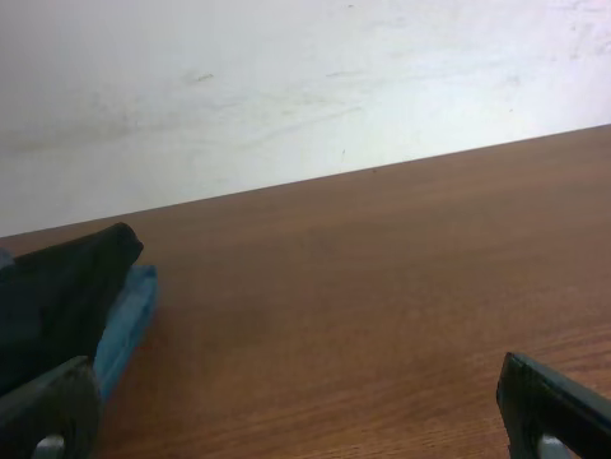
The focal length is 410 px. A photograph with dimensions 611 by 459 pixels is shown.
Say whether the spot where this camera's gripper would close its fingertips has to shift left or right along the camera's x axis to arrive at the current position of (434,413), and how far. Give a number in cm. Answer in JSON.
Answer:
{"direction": "right", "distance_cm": 8.6}

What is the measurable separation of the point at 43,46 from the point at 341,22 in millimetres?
376

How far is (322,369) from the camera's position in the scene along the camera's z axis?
31.4cm

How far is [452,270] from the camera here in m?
0.40

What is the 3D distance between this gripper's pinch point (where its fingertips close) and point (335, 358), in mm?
237

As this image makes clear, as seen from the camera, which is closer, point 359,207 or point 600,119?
point 359,207

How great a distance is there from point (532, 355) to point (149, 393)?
288 millimetres

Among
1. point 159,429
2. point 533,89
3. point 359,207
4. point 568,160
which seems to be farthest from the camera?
point 533,89

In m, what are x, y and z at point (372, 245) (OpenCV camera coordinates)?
(0.073, 0.017, 0.455)

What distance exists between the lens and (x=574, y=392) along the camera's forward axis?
73 mm

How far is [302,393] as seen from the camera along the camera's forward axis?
29.6cm

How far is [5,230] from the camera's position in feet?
1.98

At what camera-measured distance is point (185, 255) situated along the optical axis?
48.9 cm

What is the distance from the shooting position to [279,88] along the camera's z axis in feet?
1.86

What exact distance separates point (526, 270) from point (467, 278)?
0.05 m

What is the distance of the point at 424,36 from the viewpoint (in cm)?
56.2

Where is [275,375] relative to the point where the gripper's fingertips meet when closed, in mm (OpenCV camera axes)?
(-21, 77, 218)

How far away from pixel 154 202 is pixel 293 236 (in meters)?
0.25

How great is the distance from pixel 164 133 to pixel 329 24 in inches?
10.43

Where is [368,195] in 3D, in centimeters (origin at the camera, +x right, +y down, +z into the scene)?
(8.5, -4.5, 55.9)

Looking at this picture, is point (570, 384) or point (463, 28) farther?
point (463, 28)

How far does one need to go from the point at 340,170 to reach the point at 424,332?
0.35 m

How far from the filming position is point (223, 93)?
1.838ft

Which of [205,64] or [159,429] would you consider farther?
[205,64]

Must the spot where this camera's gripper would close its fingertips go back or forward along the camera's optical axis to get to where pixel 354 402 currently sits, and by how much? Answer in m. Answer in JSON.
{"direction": "forward", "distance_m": 0.189}

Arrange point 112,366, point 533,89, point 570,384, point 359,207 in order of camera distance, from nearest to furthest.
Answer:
point 570,384, point 112,366, point 359,207, point 533,89

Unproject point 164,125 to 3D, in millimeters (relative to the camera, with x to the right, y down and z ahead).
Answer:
(-194, -143, 568)
